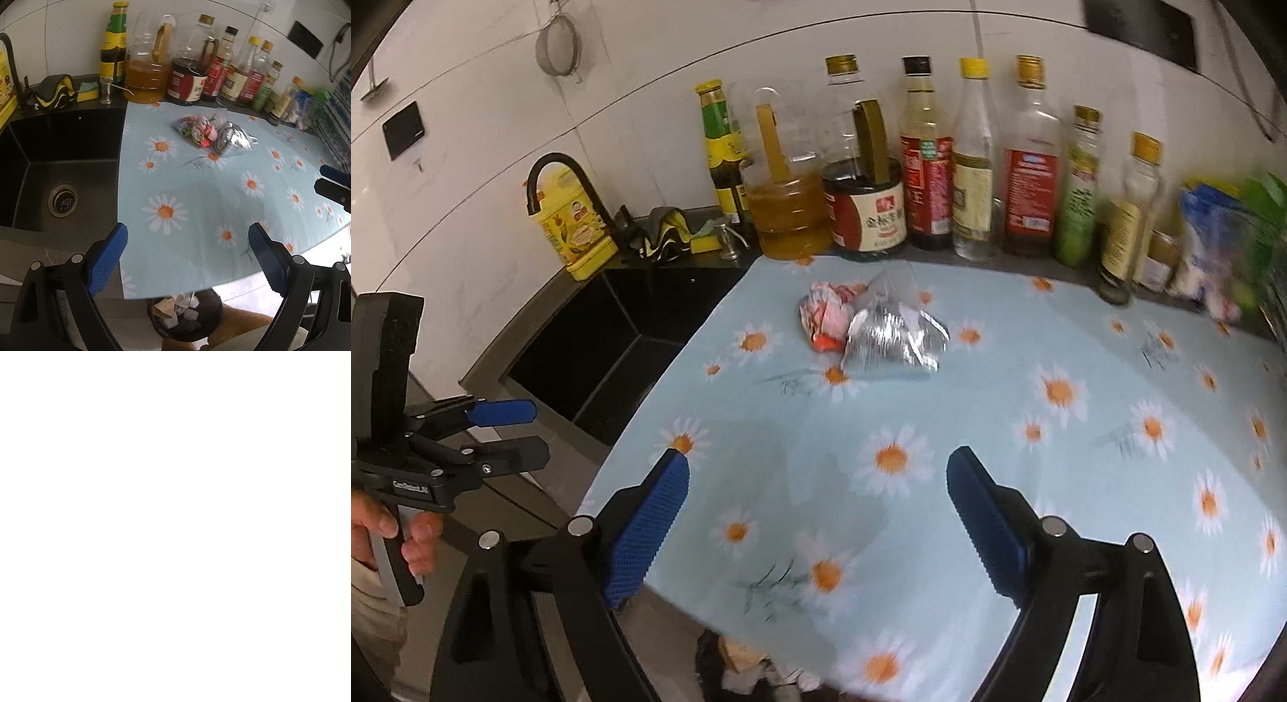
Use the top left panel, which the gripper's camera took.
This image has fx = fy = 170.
Which sits further from the lens, the daisy tablecloth located at (201, 194) or the black trash bin located at (186, 316)?
Answer:
The black trash bin.
how far apart the red-and-white wrapper located at (198, 128) and the crumpled silver foil bag located at (233, 136)
Answer:
0.07m.
Tell me how far into the scene the crumpled silver foil bag located at (233, 136) sits, measured from the camera.
Answer:
0.31m.
Which is at a greater distance from the camera, the red-and-white wrapper located at (198, 128) or the surface at (284, 76)?
Answer:
The surface at (284, 76).
What distance is there between the daisy tablecloth located at (201, 194) and the surface at (60, 241)?
Answer:
0.39m.
Looking at this photo, what's the depth of the surface at (219, 135)?
Answer:
0.32m.
